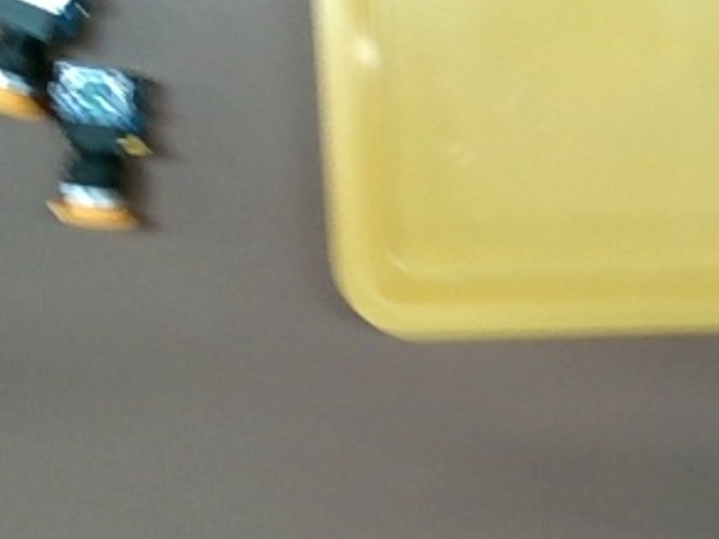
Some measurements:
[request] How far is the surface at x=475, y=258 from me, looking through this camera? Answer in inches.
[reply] Roughly 19.1 in.
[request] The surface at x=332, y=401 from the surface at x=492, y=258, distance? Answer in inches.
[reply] I get 4.5 in.
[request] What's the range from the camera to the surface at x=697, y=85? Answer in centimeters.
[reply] 44.8 cm, roughly.
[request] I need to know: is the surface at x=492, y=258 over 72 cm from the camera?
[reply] no
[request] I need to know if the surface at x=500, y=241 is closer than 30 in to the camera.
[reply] yes
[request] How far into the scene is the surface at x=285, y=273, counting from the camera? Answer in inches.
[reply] It's roughly 19.9 in from the lens.
